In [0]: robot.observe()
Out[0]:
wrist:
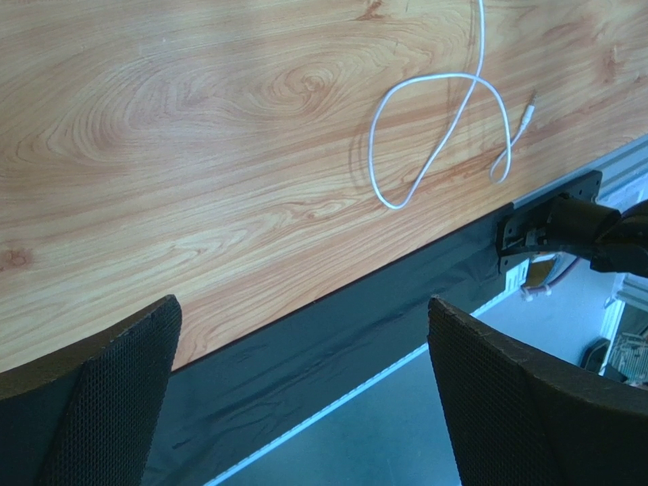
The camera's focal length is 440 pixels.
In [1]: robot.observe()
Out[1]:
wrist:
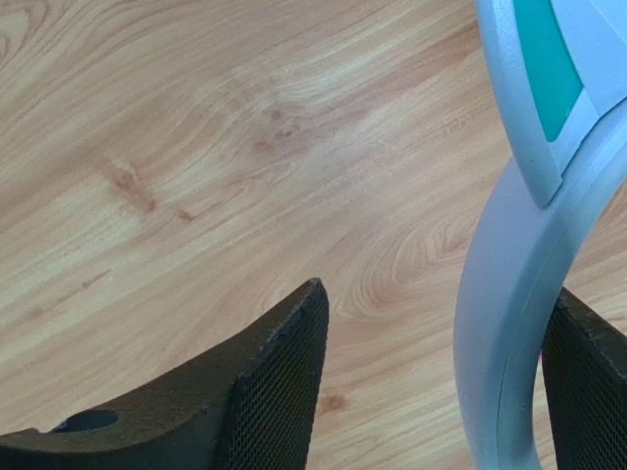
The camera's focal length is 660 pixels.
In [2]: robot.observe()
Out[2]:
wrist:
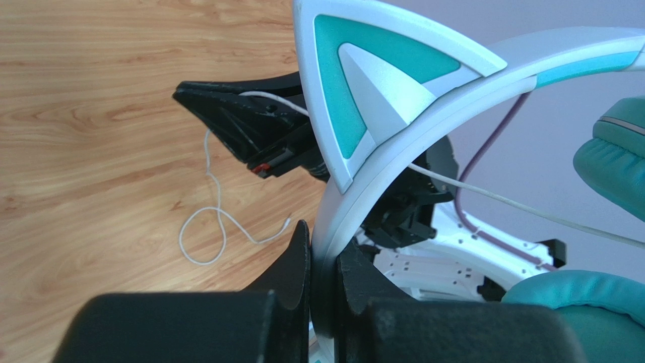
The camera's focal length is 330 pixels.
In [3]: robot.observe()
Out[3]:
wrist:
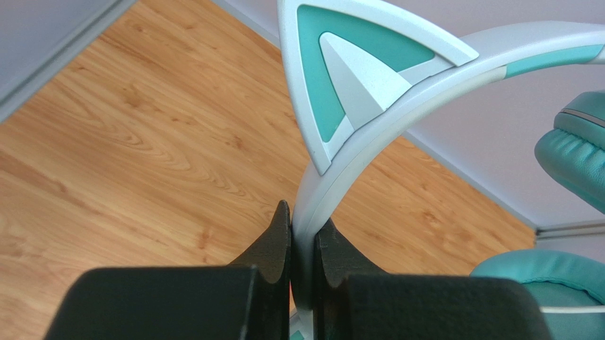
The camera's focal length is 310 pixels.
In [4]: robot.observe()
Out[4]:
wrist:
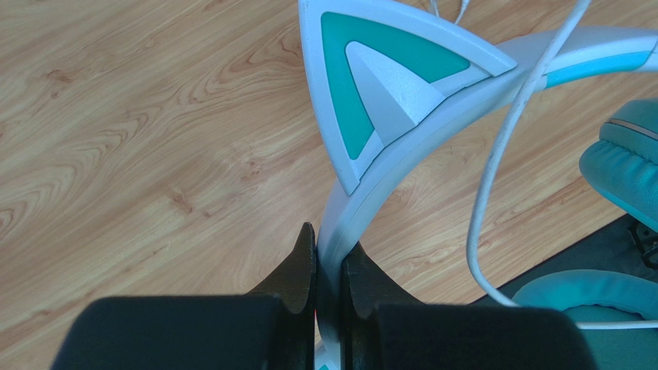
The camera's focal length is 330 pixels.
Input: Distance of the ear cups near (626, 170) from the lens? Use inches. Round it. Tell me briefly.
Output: Estimated at 4 inches.
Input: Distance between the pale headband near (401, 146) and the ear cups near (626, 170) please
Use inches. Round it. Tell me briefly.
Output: It's about 3 inches.
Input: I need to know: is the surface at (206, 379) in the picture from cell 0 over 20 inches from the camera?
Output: No
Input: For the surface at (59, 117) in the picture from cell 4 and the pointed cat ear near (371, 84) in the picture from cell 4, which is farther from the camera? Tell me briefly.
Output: The surface at (59, 117) in the picture from cell 4 is farther.
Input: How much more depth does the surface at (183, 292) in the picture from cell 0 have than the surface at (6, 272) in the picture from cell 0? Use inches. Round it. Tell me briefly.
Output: It's 3 inches deeper.
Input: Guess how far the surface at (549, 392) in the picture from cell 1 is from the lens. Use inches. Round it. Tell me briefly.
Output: It's 5 inches away.
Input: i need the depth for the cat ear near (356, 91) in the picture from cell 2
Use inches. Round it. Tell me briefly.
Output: Roughly 3 inches.
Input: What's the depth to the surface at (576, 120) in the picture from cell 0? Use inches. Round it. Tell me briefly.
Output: I'd estimate 20 inches.
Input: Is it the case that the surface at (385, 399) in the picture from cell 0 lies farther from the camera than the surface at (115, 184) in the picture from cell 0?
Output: Yes
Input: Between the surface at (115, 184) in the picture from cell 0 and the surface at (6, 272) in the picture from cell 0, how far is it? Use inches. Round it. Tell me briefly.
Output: Best guess: 3 inches.
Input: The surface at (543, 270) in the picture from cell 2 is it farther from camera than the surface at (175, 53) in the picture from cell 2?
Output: No
